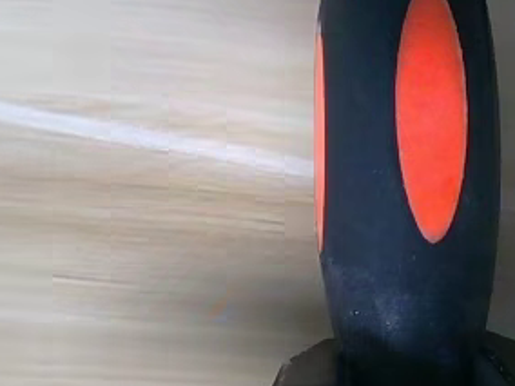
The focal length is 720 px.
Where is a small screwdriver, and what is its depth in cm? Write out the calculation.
Position in the image: (410, 131)
Opposite edges: (330, 316), (485, 316)
Size in pixels = 485 - 330 = 155 px
Physical size ≈ 1.9 cm
Depth = focal length · physical size / size in pixels = 720 · 1.9 / 155 = 8.8 cm
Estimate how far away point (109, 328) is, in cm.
11.3
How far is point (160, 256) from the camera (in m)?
0.12
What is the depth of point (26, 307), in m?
0.11
